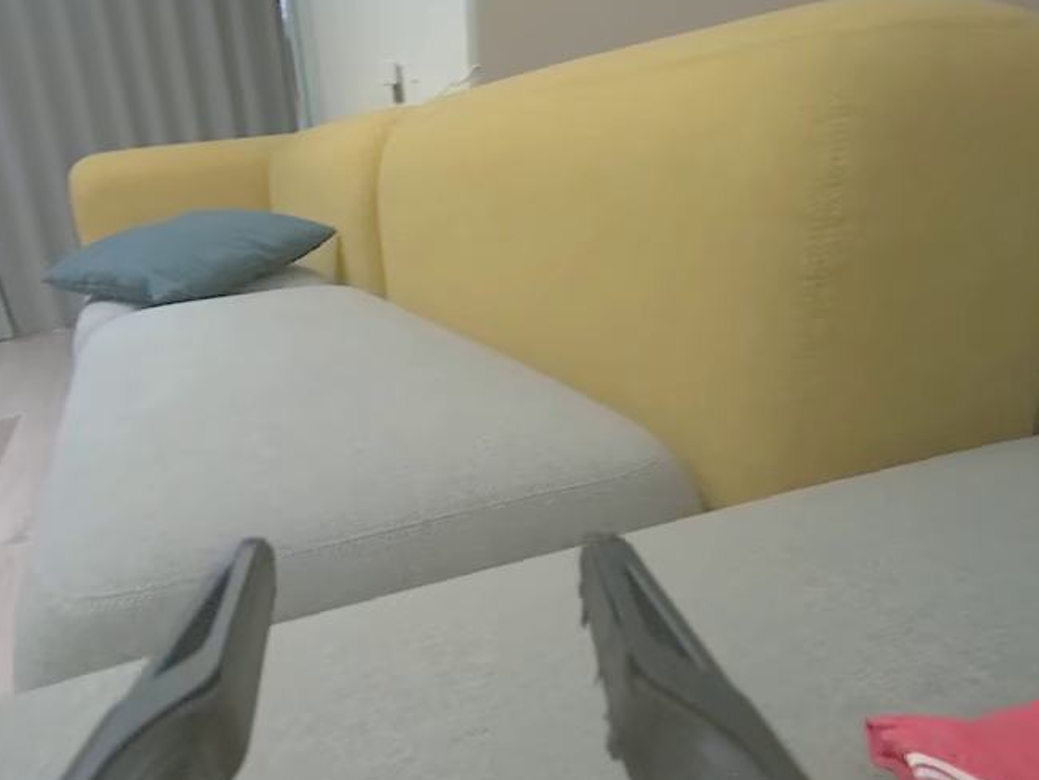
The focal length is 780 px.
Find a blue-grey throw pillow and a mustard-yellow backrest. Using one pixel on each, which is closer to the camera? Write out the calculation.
Blue-grey throw pillow: at (186, 250), depth ≈ 156.7 cm
Mustard-yellow backrest: at (734, 218), depth ≈ 61.9 cm
Depths: 61.9 < 156.7
Closer: mustard-yellow backrest
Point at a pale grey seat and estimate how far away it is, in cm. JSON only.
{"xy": [325, 425], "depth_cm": 69.6}
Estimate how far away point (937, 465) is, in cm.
52.4
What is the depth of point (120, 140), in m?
3.238
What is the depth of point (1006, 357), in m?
0.645
